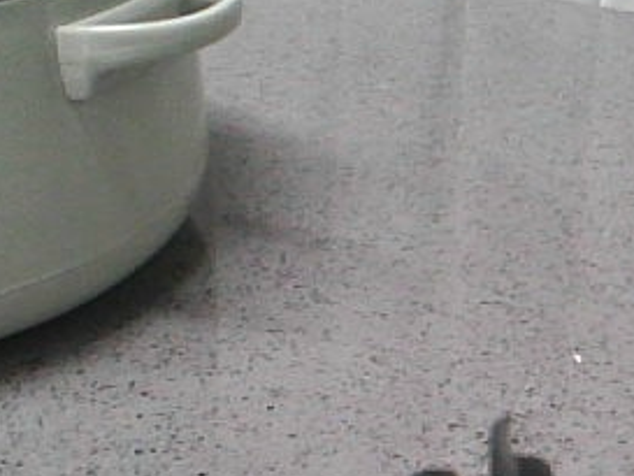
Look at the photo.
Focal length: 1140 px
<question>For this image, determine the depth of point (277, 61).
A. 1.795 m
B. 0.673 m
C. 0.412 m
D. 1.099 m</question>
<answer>B</answer>
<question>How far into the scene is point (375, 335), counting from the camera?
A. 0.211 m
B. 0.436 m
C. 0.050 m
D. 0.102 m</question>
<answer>B</answer>
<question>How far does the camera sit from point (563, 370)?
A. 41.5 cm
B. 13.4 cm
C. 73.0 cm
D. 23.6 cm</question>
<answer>A</answer>
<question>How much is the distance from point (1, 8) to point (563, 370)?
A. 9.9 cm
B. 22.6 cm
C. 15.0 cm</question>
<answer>B</answer>
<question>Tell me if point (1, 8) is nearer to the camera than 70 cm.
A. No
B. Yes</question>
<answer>B</answer>
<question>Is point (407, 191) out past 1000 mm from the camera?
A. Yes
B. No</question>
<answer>B</answer>
